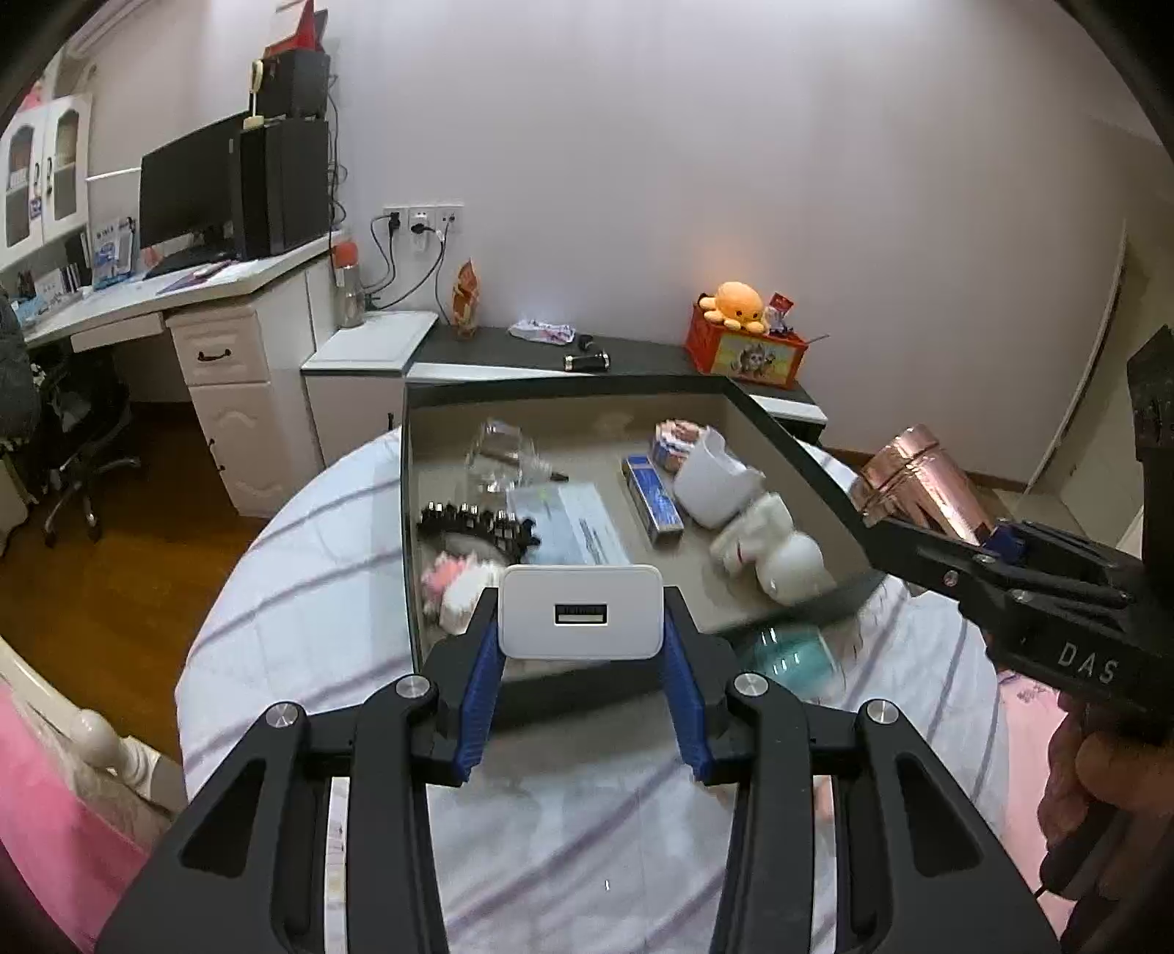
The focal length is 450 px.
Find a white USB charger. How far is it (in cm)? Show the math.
Pixel: (580, 613)
Endpoints: (497, 613), (663, 613)
Size in the image = 663 - 497 = 166 px
Physical size ≈ 3.8 cm
Distance = focal length * physical size / size in the image = 450 * 3.8 / 166 = 10.3 cm
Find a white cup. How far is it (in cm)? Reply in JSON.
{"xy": [712, 478], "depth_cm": 28.3}
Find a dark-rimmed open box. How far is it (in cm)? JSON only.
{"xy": [795, 453], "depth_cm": 30.9}
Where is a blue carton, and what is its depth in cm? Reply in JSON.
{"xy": [654, 500], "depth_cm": 29.7}
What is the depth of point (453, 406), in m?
0.32
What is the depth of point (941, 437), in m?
1.64
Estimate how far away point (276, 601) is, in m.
0.21
